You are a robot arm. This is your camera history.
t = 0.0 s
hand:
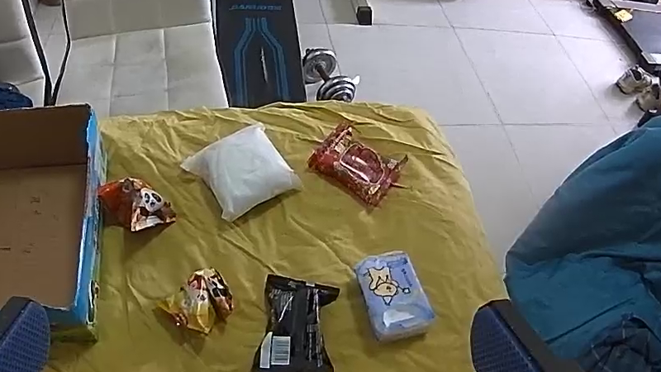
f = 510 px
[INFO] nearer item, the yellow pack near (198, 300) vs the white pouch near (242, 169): yellow pack
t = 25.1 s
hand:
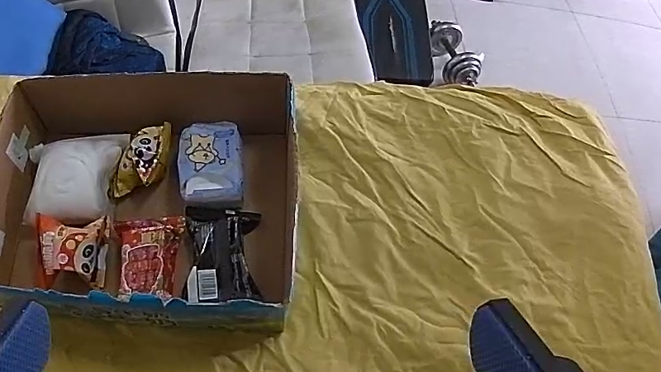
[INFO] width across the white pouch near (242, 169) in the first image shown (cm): 9.7
